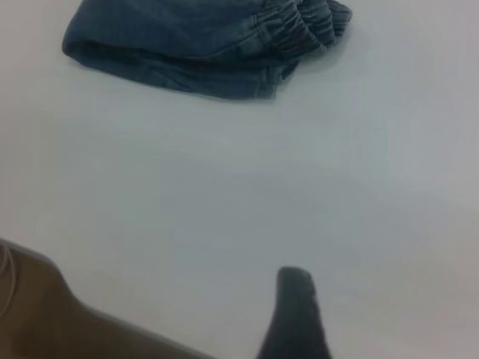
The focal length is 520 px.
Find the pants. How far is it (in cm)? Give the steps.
Position in the image: (190, 25)
Edge pixels: (67, 28), (346, 28)
Size in the image = 346 - 67 = 279 px
Actual size: about 29.6 cm
Distance from the camera = focal length * actual size / size in the image = 520 * 29.6 / 279 = 55.2 cm
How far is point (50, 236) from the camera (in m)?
0.461
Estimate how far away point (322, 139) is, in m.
0.504
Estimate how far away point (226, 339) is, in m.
0.403
